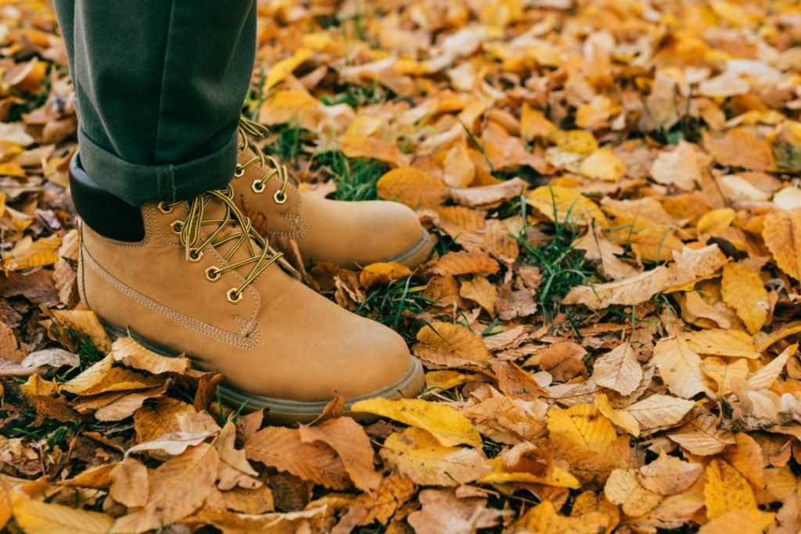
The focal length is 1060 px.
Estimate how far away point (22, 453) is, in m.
0.836
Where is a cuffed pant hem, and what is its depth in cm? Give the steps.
Pixel: (158, 174)
Edge pixels: (84, 168), (233, 174)
Span in pixels = √((233 - 84)² + (174 - 168)²) = 149 px
Real span ≈ 11.5 cm
Distance = focal length × real span / span in pixels = 1060 × 11.5 / 149 = 81.8 cm
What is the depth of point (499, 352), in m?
0.987
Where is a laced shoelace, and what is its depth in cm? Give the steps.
Pixel: (218, 239)
Edge pixels: (181, 201), (258, 274)
Span in pixels = √((258 - 181)² + (274 - 201)²) = 106 px
Real span ≈ 8.9 cm
Distance = focal length × real span / span in pixels = 1060 × 8.9 / 106 = 89.0 cm
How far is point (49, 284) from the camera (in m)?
1.012
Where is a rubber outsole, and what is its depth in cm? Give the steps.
Pixel: (297, 406)
Edge pixels: (109, 335), (418, 395)
Span in pixels = √((418 - 109)² + (395 - 335)²) = 315 px
Real span ≈ 26.2 cm
Distance = focal length × real span / span in pixels = 1060 × 26.2 / 315 = 88.2 cm
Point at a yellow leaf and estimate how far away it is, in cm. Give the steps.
Pixel: (426, 419)
Edge pixels: (354, 403), (480, 436)
Span in pixels = √((480 - 354)² + (436 - 403)²) = 130 px
Real span ≈ 10.7 cm
Distance = focal length × real span / span in pixels = 1060 × 10.7 / 130 = 87.2 cm
